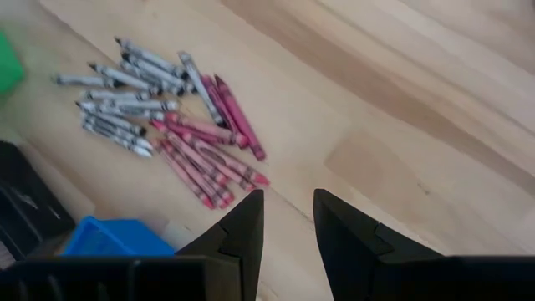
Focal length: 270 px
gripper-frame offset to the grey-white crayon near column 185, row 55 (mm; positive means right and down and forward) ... (-90, -52, +186)
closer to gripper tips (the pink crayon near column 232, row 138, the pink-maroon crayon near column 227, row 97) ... pink crayon
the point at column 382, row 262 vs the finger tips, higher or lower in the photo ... lower
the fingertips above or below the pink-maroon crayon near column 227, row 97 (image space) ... below
